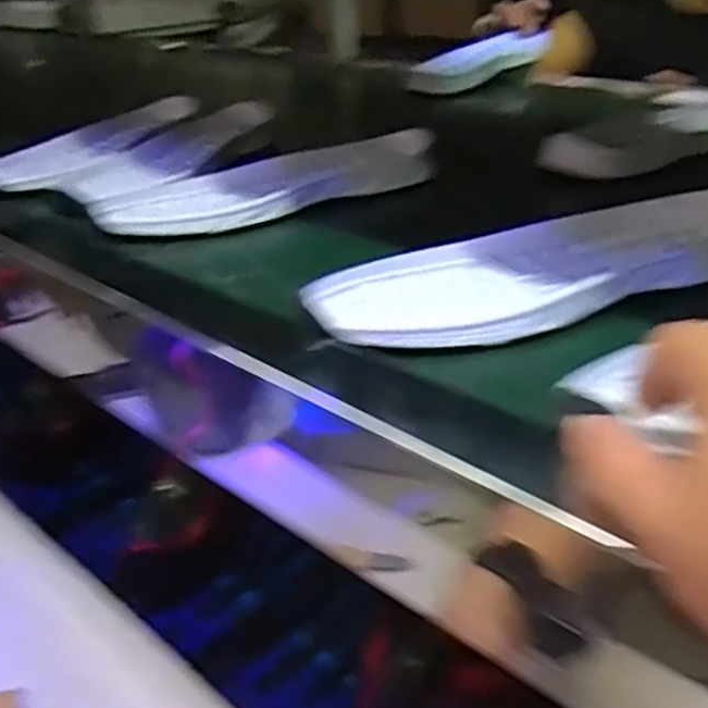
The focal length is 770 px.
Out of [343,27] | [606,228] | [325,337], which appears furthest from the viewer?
[343,27]

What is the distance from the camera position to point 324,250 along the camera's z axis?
0.535 m

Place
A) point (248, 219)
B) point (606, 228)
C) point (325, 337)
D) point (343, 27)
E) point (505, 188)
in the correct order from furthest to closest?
point (343, 27) > point (505, 188) > point (248, 219) > point (606, 228) > point (325, 337)

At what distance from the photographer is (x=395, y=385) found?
0.350 meters

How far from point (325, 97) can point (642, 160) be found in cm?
94.6

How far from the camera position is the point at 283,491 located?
2.521ft

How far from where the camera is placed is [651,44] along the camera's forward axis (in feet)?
4.687

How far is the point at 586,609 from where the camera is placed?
0.510m

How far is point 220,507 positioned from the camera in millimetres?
735

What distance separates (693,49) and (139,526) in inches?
51.63

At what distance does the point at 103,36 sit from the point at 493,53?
1.665m

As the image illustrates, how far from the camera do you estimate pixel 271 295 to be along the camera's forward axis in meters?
0.461

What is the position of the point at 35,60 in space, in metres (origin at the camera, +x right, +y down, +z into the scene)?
(-0.856, -0.790, 2.079)

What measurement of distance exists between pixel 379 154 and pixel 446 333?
0.285 m

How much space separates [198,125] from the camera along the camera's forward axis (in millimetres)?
785

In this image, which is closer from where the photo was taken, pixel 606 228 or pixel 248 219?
pixel 606 228

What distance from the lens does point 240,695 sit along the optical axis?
0.673 m

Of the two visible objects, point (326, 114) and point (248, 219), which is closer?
point (248, 219)

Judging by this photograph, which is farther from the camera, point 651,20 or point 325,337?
point 651,20

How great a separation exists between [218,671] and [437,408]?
0.488 metres

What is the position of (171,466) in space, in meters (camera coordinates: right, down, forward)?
(-0.177, 0.108, 0.754)

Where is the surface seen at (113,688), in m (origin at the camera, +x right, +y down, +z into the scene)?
(-0.202, 0.282, 0.662)

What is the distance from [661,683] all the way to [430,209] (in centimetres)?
36.3
